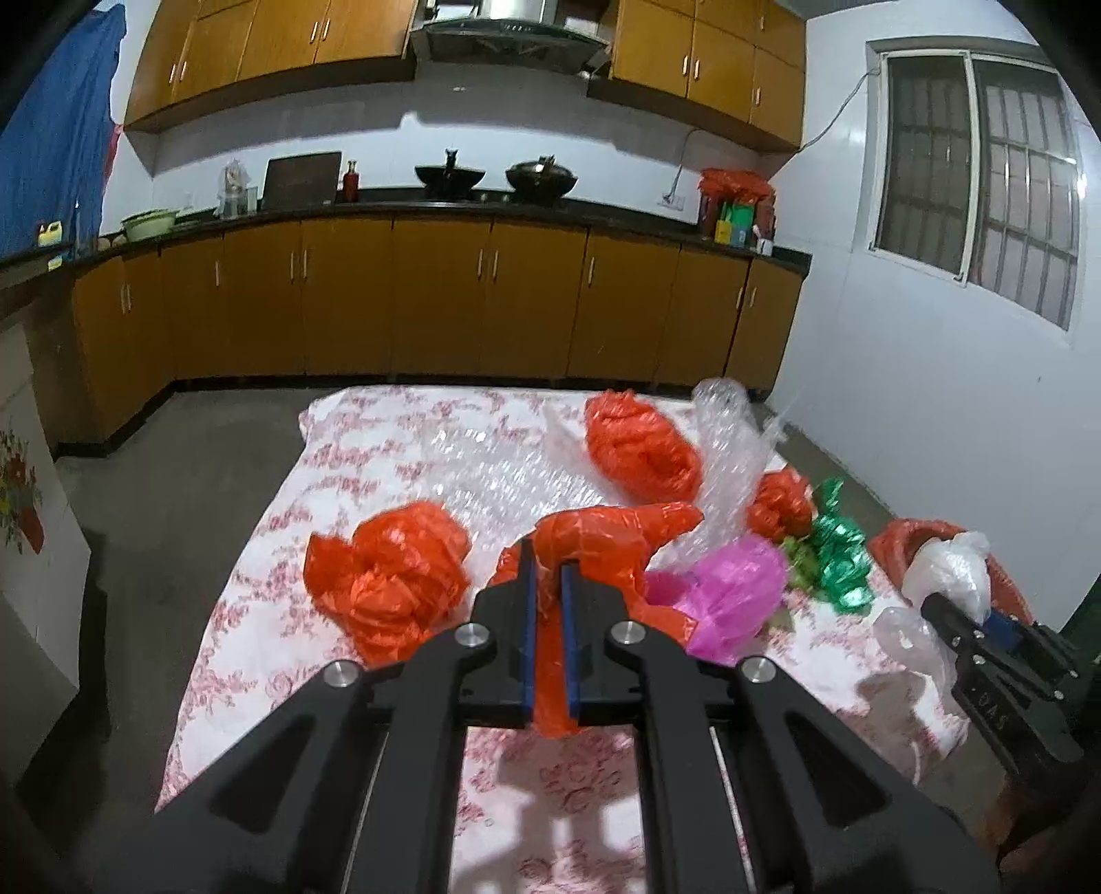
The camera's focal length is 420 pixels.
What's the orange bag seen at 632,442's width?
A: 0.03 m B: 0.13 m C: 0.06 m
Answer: C
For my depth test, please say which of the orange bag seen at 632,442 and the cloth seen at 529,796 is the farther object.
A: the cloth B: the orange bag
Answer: B
